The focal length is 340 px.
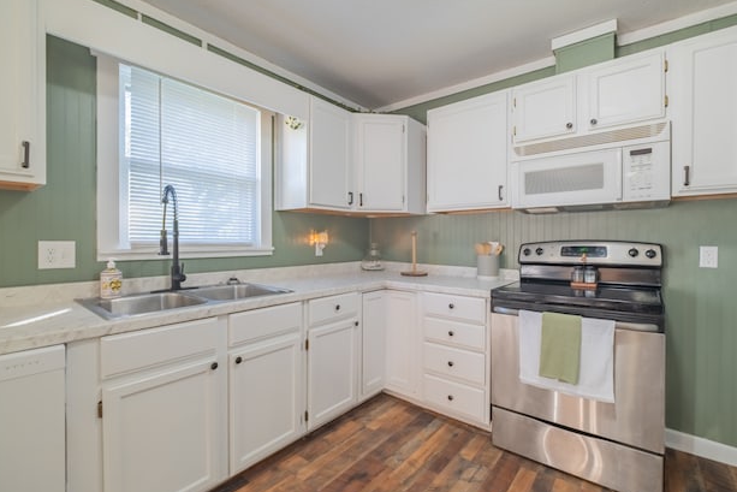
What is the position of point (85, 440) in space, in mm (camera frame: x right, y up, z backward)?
(-1028, -709, -1262)

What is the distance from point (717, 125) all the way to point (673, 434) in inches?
71.2

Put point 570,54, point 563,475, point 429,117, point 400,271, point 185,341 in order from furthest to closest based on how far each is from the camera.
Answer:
point 400,271 > point 429,117 > point 570,54 > point 563,475 > point 185,341

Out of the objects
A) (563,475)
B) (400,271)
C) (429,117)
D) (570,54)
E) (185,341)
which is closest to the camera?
(185,341)

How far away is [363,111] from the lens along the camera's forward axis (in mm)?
3497

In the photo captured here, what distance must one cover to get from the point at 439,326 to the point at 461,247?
858 millimetres

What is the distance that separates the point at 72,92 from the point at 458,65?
244cm

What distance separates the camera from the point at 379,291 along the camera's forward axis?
2.65 metres

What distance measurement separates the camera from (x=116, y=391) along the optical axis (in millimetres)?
1324

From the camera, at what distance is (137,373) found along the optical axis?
4.55 feet

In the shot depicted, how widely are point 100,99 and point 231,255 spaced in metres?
1.12

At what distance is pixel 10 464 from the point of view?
1096 mm

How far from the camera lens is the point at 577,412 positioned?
1.82 m

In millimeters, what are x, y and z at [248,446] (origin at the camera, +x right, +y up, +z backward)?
(-623, -1042, -1790)

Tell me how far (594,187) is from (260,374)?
2227 mm

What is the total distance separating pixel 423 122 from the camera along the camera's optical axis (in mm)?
3206

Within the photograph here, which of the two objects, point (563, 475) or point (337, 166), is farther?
point (337, 166)

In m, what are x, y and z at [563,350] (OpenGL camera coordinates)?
(1.03, -0.55, -1.80)

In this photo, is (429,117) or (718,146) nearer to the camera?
(718,146)

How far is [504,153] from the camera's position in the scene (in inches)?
96.0

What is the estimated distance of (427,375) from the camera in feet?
8.13

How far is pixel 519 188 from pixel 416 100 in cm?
145

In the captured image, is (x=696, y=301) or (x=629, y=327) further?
(x=696, y=301)
